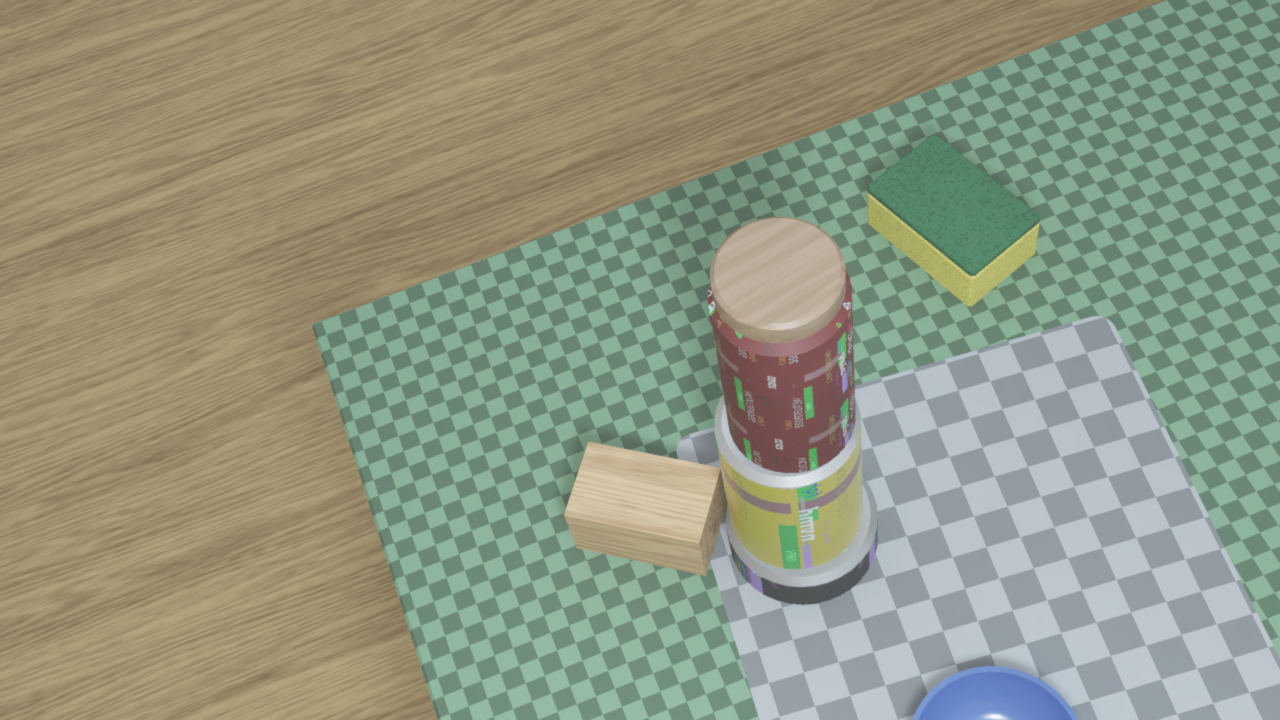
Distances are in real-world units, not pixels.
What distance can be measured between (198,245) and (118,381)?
187mm

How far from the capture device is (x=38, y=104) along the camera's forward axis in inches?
81.28

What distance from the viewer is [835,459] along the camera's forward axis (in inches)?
32.74

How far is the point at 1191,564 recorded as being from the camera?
3.059 ft

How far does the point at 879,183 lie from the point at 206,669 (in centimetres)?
93.4

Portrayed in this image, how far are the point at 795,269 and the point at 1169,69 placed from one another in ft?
1.641

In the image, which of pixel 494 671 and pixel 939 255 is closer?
pixel 494 671

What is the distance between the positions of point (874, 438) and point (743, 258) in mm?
295

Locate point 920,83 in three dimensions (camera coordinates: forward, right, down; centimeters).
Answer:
(191.2, 31.9, -31.5)

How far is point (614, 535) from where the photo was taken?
37.43 inches

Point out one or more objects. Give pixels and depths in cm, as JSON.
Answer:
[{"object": "sponge", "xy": [952, 219], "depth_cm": 102.1}, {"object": "block", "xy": [647, 508], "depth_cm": 94.1}]

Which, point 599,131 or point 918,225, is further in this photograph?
point 599,131

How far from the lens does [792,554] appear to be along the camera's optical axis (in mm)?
900

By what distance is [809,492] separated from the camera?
83.7cm

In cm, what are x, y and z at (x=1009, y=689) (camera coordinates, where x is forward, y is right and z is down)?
(89.2, 19.6, 17.5)

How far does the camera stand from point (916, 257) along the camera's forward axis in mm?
1048

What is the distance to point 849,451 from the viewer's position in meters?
0.835

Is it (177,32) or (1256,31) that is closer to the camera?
(1256,31)
